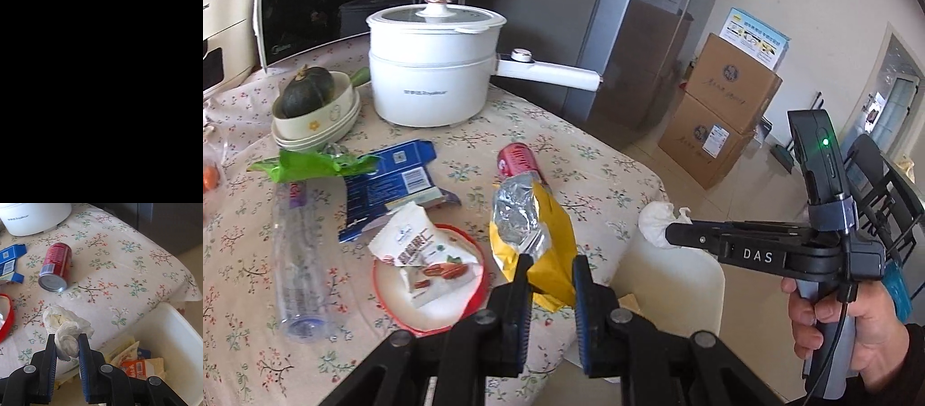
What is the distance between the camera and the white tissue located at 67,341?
4.3in
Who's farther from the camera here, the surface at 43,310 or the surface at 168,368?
The surface at 168,368
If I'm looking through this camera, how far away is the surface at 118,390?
2.6in
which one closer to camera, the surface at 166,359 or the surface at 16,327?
The surface at 16,327
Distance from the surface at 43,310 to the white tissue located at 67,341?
6.6in
